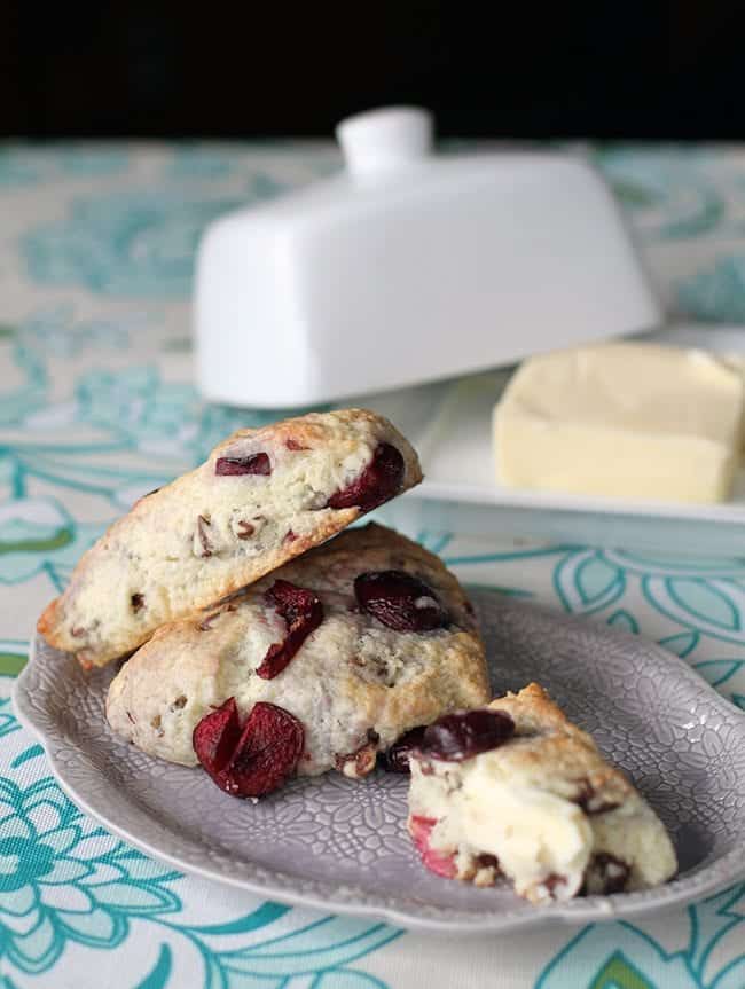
<question>camera to the cherry scone seen at x=227, y=526 distance pls</question>
<answer>42.4 centimeters.</answer>
<question>Compute the depth of the dark cherry chunk seen at x=249, y=747 in camera coordinates.</question>
<answer>40.5 centimeters.</answer>
<question>Report the depth value at the butter dish knob.</question>
<answer>62.4 centimeters.</answer>
<question>Looking at this photo, what's the depth of the baked pastry seen at x=310, y=661?</question>
<answer>41.4 centimeters.</answer>
<question>What's the z-distance of the butter seen at x=525, y=829 from the camera?</question>
<answer>37.0 centimeters.</answer>
<question>The butter dish lid — depth?</question>
<answer>60.2 centimeters.</answer>
